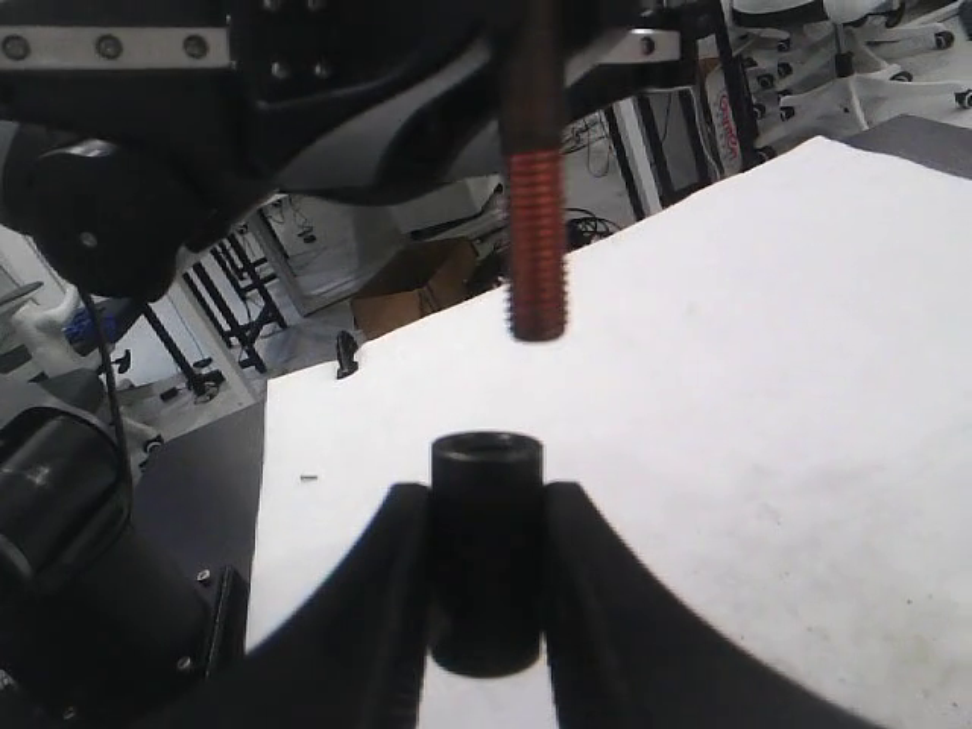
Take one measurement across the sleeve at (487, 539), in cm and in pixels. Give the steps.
Actual size ~ 3.5 cm
Endpoints: (487, 432), (487, 678)
Size in the image = 678 - 432 = 246 px
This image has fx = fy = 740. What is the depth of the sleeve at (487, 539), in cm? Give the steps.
Depth = focal length * actual size / size in the image = 740 * 3.5 / 246 = 10.5 cm
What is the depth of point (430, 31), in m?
0.104
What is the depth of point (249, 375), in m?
2.605
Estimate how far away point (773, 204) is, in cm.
65.6
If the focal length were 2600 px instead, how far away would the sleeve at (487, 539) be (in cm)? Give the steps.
Depth = focal length * actual size / size in the image = 2600 * 3.5 / 246 = 37.0 cm
